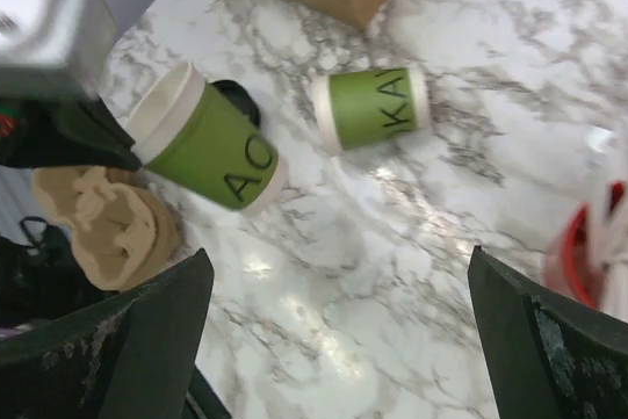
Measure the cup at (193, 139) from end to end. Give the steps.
Actual size ≈ 12.9 cm
Edge pixels: (146, 94), (264, 207)
Apparent size = √((264 - 146)² + (207 - 94)²) = 163 px
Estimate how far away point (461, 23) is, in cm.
51.9
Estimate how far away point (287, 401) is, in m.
0.478
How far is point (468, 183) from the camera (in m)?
0.476
